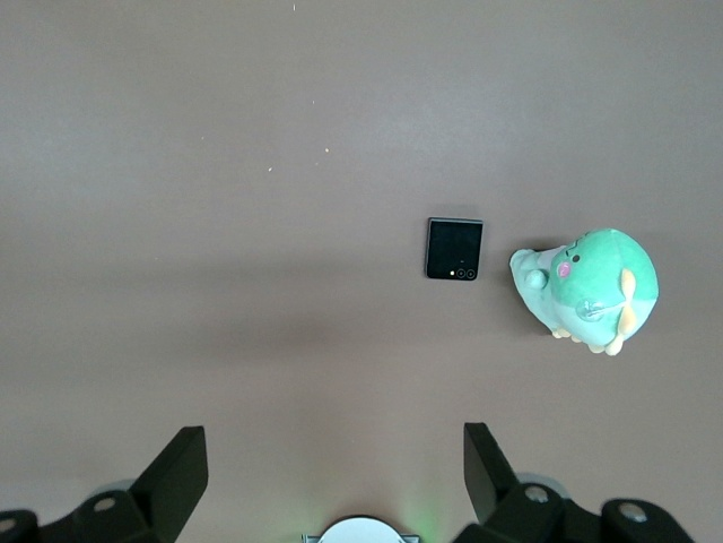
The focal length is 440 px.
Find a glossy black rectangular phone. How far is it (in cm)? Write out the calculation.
Location: (453, 238)
Opposite edges: (451, 278), (456, 218)
Size in the image = √((456 − 451)² + (278 − 218)²) = 60 px
Actual size ≈ 8.3 cm
Distance from the camera = focal length × actual size ÷ size in the image = 440 × 8.3 ÷ 60 = 60.9 cm
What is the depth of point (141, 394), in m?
0.668
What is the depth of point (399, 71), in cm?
56.3
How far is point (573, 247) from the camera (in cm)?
47.2
